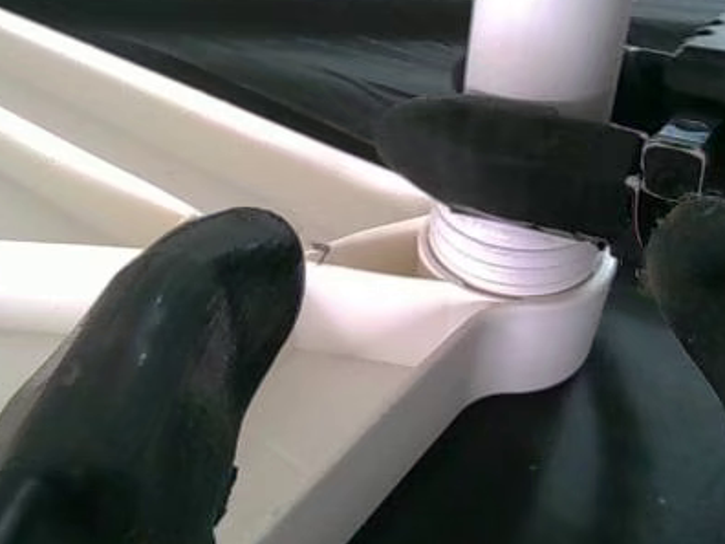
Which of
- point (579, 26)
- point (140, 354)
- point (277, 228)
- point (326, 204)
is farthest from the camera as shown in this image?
point (326, 204)

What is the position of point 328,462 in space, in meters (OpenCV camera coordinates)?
(-0.007, 0.039, 0.155)

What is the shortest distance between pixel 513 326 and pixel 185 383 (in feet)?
0.429

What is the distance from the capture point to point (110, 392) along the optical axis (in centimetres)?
6.3

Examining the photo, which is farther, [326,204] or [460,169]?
[326,204]

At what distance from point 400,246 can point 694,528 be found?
10.0cm

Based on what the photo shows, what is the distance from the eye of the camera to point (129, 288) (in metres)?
0.072

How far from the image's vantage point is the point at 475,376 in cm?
19.8

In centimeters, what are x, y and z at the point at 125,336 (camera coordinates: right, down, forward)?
(-2.1, 0.5, 6.7)

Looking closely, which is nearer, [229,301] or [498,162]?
[229,301]

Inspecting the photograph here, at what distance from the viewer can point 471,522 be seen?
0.579 ft

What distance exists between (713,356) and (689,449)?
0.117 meters

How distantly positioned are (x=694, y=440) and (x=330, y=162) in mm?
131

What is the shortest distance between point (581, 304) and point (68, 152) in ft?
0.548

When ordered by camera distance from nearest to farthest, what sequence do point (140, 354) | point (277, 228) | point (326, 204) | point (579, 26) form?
point (140, 354), point (277, 228), point (579, 26), point (326, 204)

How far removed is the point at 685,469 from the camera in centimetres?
18.4

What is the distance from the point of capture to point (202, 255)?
0.079 metres

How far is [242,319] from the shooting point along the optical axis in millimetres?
83

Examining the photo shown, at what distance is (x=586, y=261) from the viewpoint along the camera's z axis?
18.1cm

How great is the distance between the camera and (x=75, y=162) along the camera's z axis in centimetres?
23.8

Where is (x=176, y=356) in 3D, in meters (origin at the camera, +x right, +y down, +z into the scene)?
(-0.016, 0.007, 0.068)

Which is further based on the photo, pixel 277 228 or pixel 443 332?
pixel 443 332
